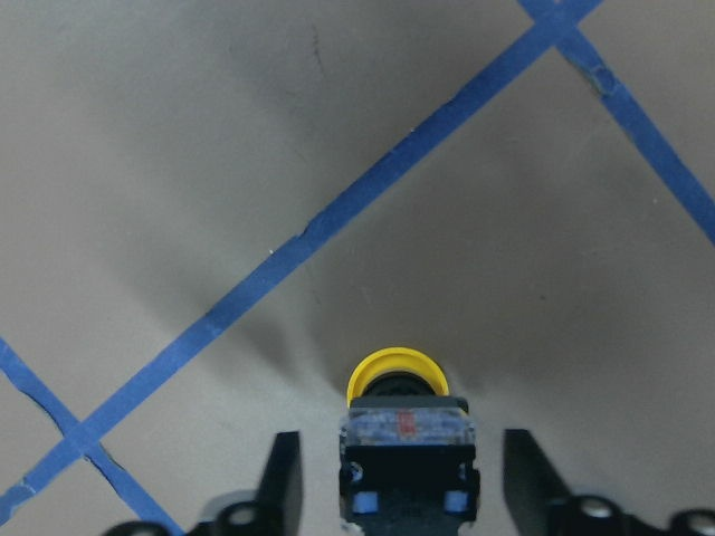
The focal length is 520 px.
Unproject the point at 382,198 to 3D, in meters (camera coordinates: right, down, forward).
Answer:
(0.008, -0.027, 0.197)

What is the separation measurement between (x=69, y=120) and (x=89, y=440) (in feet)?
0.418

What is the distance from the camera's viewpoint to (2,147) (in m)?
0.199

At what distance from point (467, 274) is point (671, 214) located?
8.0 cm

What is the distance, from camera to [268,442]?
20.9cm

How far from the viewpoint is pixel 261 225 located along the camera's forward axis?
0.199 meters

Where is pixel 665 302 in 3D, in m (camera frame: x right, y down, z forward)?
(0.117, 0.012, 0.198)

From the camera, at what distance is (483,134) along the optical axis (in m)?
0.193

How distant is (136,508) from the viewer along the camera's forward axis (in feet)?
0.699

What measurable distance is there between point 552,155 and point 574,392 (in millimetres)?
92

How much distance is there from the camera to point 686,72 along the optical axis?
0.620ft

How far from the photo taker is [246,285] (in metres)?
0.202

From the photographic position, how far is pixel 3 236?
203 millimetres

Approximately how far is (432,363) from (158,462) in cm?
11.9

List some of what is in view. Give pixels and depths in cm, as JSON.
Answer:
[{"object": "small yellow-capped push-button", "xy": [402, 437], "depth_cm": 13.7}]
